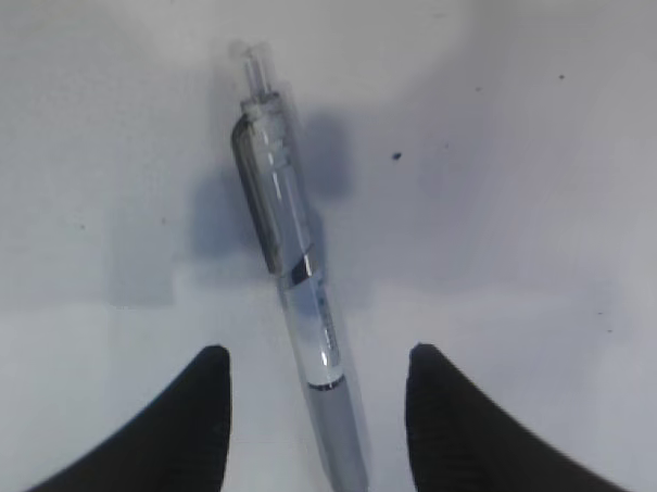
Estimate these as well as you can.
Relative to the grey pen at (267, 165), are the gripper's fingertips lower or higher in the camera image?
In the camera image, the gripper's fingertips appear lower than the grey pen at (267, 165).
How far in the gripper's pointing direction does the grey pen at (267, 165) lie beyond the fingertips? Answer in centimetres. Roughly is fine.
About 4 centimetres.
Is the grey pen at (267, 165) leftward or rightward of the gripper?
Easy: left.
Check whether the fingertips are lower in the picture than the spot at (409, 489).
No.
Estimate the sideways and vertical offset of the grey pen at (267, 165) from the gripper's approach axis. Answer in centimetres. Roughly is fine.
Go 1 centimetre to the left and 4 centimetres up.
